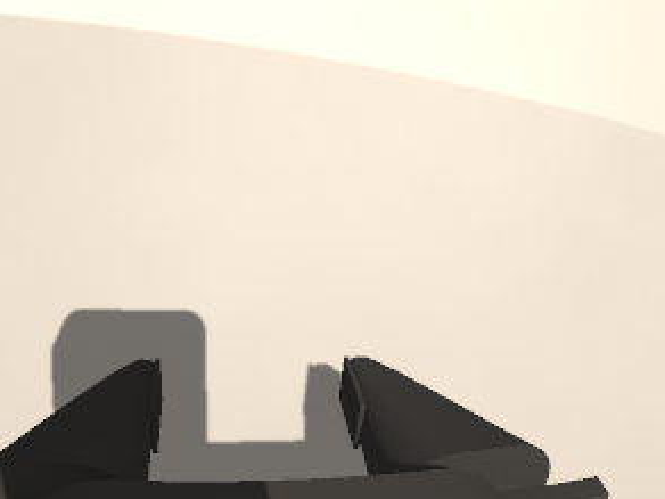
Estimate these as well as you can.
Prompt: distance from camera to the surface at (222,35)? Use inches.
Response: Depth: 6.7 in.

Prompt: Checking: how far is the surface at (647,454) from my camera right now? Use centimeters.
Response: I'd say 18.8 cm.

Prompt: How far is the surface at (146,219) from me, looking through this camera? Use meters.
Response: Depth: 0.168 m.

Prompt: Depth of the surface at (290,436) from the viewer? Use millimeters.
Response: Around 174 mm.

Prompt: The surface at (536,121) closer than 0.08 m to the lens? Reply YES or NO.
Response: NO

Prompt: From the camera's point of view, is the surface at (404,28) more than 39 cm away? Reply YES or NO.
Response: NO

